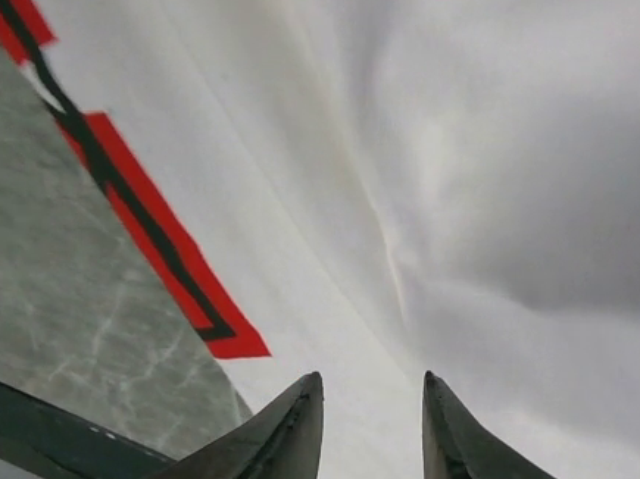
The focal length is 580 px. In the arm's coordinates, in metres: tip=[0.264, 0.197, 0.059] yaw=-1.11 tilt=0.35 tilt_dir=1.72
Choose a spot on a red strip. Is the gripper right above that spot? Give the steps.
Red strip: pixel (5, 38)
Spot straight below the gripper: (425, 275)
Error right in the image ≈ -0.129 m
Error up in the image ≈ 0.060 m
Image right, in the arm's axes = (cos(yaw), sin(yaw)) = (cos(-1.11), sin(-1.11)) = (0.445, -0.896)
Image up, in the arm's axes = (-sin(yaw), cos(yaw)) = (0.896, 0.445)
Move = error right · image right + error up · image up = -0.129 · (0.445, -0.896) + 0.060 · (0.896, 0.445) = (-0.004, 0.142) m
Target = tip + move = (0.264, 0.197) + (-0.004, 0.142) = (0.260, 0.339) m
Length of the move = √((-0.004)² + 0.142²) = 0.142 m
Lined up (within 0.02 m)? 0.142 ≥ 0.02, so no
